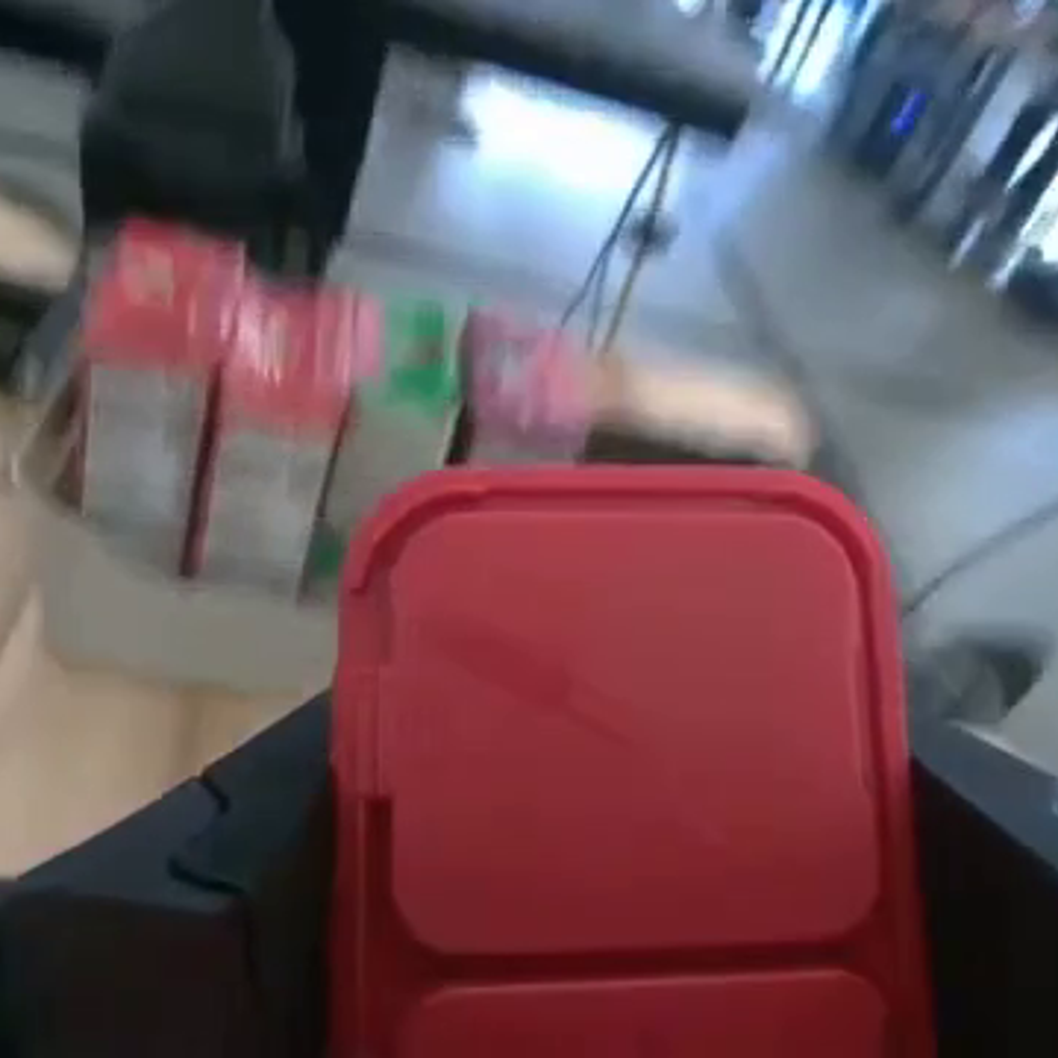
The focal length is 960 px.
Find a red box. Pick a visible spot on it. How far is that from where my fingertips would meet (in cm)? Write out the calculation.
Where the fingertips would meet: at (622, 697), depth ~ 10.9 cm
Red box: at (627, 839), depth ~ 7.2 cm
Forward = object depth - fingertip depth = 7.2 - 10.9 = -3.7 cm
Right of the fingertips ~ -0.3 cm
Down from the fingertips ~ 0.5 cm
Straight-line distance = sqrt(forward**2 + right**2 + down**2) = sqrt((-3.7)**2 + (-0.3)**2 + 0.5**2) = 3.7 cm
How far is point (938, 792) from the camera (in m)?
0.075
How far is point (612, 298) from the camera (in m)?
1.134
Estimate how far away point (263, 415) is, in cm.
30.8
